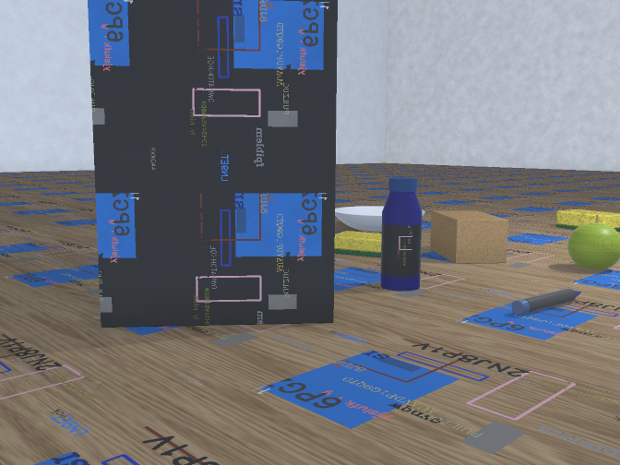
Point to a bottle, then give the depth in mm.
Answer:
(401, 236), 645 mm

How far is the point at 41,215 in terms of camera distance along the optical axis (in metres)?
1.298

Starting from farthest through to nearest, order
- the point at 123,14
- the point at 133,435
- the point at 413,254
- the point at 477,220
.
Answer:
1. the point at 477,220
2. the point at 413,254
3. the point at 123,14
4. the point at 133,435

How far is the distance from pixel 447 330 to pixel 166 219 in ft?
0.815

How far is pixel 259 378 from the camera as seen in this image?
408 millimetres

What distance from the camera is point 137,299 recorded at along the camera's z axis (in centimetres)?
51.7

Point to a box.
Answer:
(469, 236)

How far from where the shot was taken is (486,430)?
0.336 meters

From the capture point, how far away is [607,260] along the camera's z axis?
0.745m

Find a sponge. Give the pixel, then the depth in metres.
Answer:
[584,217], 1.118 metres

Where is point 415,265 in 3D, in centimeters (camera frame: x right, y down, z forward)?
(11.1, 3.4, 65.4)

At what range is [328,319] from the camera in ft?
1.753

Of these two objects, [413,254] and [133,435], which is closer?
[133,435]

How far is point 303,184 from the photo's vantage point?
516 millimetres

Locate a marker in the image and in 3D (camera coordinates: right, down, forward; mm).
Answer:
(543,301), at (216, 63, 575)

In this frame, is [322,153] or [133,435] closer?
[133,435]

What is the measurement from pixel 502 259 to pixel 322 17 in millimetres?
444

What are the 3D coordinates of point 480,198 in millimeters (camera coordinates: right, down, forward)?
(484, -96, 1774)

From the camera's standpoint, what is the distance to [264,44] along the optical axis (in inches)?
19.59

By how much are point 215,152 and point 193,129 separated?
0.025 metres

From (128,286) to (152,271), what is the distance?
0.023 meters
